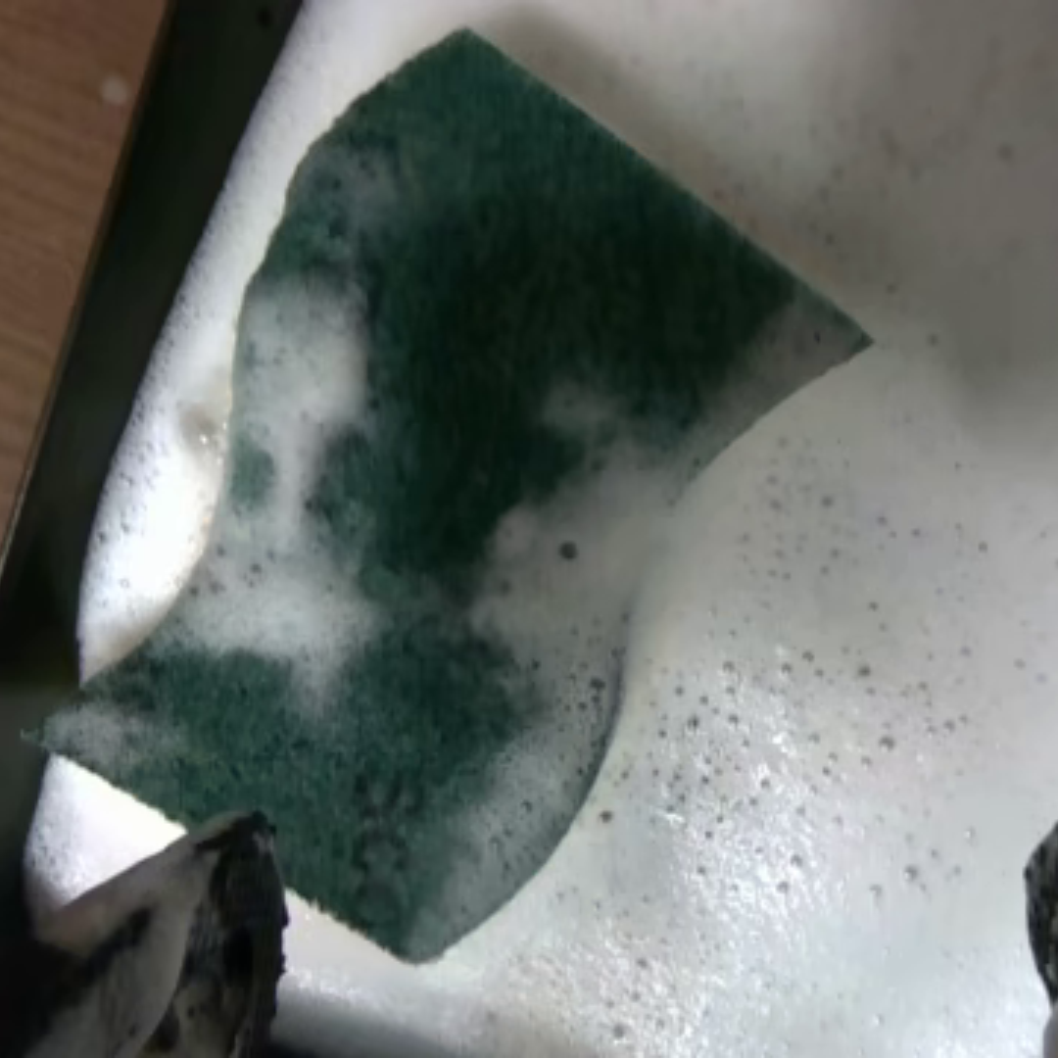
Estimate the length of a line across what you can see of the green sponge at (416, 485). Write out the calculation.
Real size ≈ 6.6 cm
Endpoints: (236, 376), (625, 613)
Size in the image = √((625 - 236)² + (613 - 376)²) = 456 px
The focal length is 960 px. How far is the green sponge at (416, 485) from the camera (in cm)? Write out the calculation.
Depth = focal length × real size / size in the image = 960 × 6.6 / 456 = 13.9 cm
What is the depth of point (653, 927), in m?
0.173
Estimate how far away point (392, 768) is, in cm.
14.3
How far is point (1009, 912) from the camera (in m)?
0.171
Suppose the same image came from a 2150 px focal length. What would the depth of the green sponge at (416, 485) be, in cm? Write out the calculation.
Depth = focal length × real size / size in the image = 2150 × 6.6 / 456 = 31.1 cm
